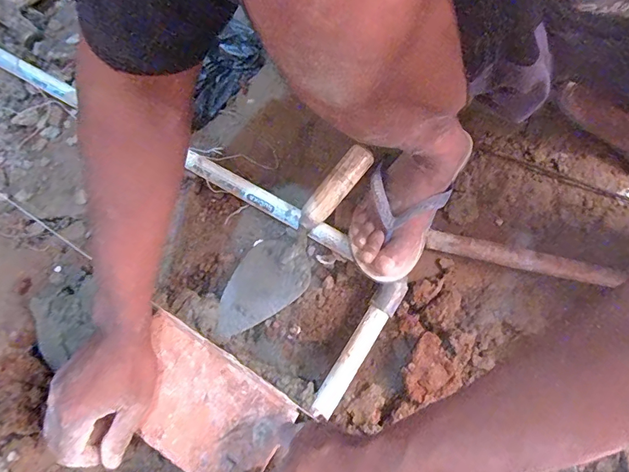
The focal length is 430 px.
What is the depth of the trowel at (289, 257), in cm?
54.6
